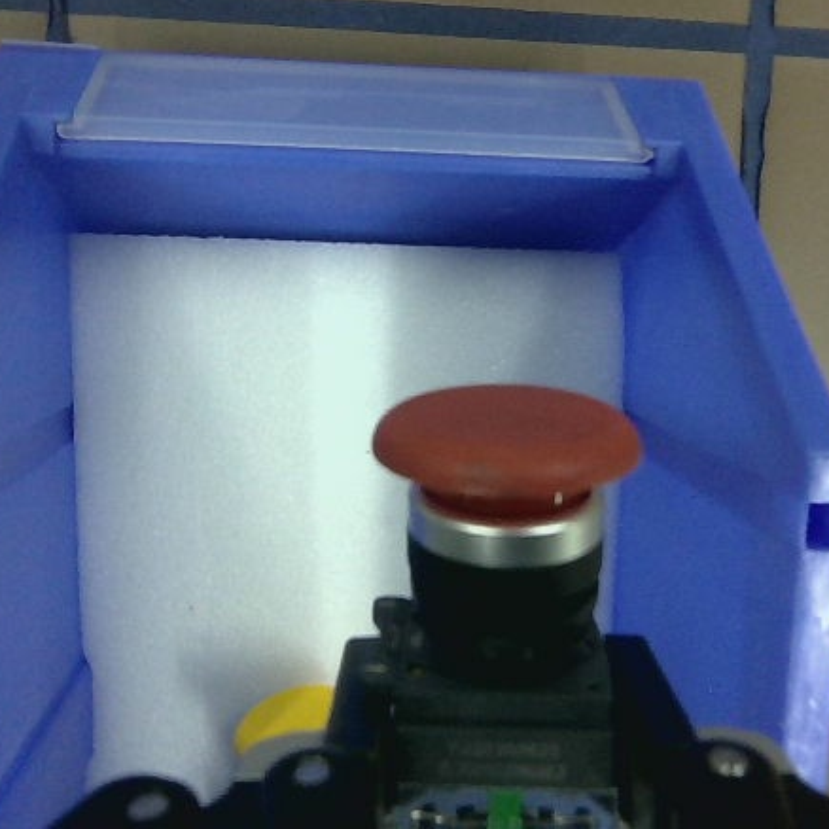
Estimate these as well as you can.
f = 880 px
1. The red button, length end to end?
A. 29 millimetres
B. 43 millimetres
B.
